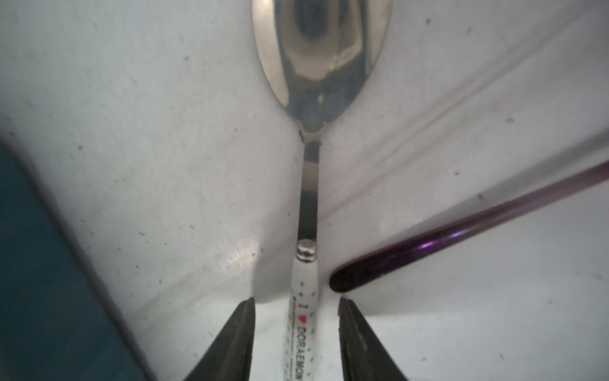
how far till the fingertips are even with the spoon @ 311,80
0.010m.
